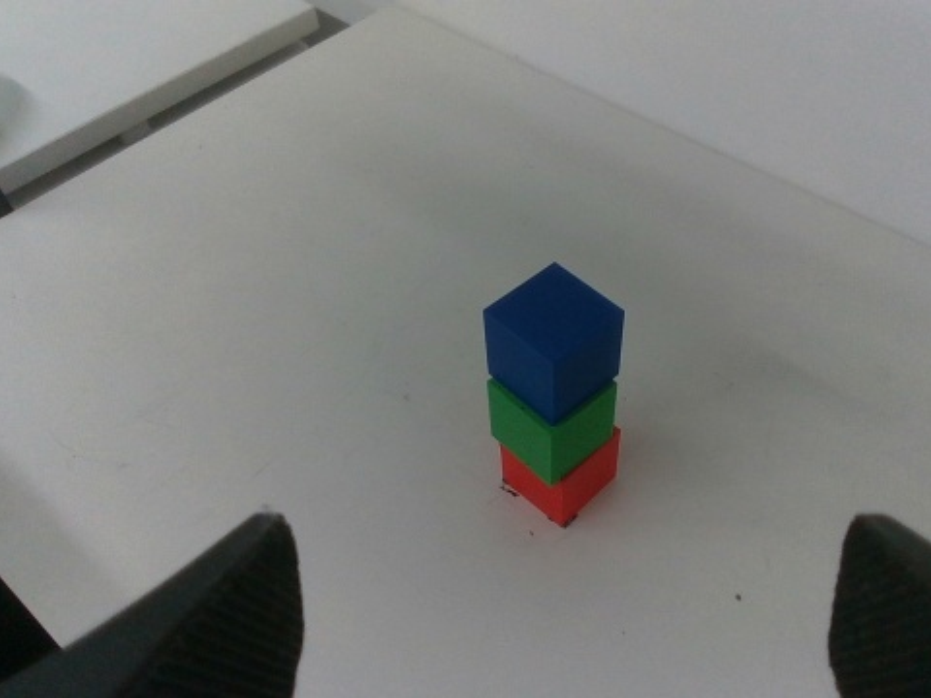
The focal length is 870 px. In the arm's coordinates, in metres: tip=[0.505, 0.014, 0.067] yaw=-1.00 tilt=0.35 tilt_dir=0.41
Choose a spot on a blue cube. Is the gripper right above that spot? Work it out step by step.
Blue cube: at (551, 322)
Going straight down, the gripper lands at: (495, 414)
Offset right in the picture ≈ 0.024 m
Offset up in the picture ≈ 0.045 m
Picture right, in the arm's axes = (cos(yaw), sin(yaw)) = (cos(-1.00), sin(-1.00)) = (0.540, -0.841)
Picture up, in the arm's axes = (-sin(yaw), cos(yaw)) = (0.841, 0.540)
Move = offset right × picture right + offset up × picture up = 0.024 × (0.540, -0.841) + 0.045 × (0.841, 0.540) = (0.051, 0.004) m
New position = tip + move = (0.505, 0.014) + (0.051, 0.004) = (0.556, 0.018) m
Length of the move = √(0.051² + 0.004²) = 0.051 m
Lined up (within 0.02 m)? 0.051 ≥ 0.02, so no
